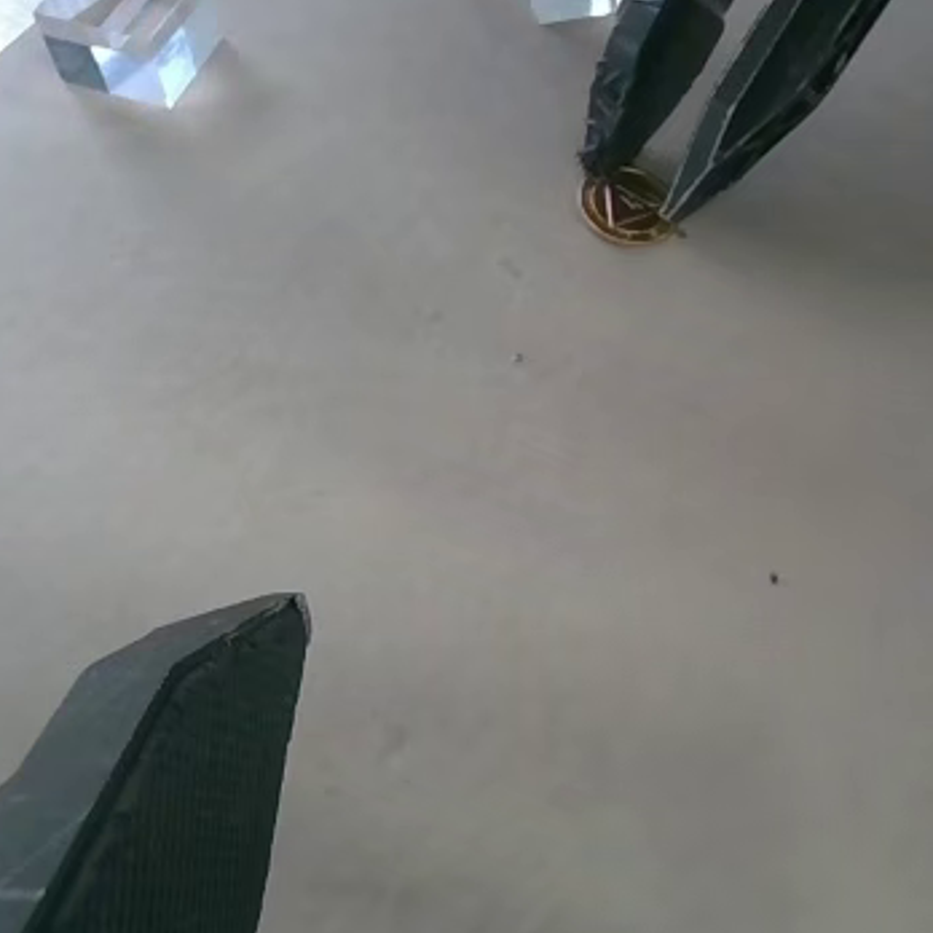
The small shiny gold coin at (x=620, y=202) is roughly 0.7 inches across.
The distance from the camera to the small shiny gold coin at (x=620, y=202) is 9.1 inches.
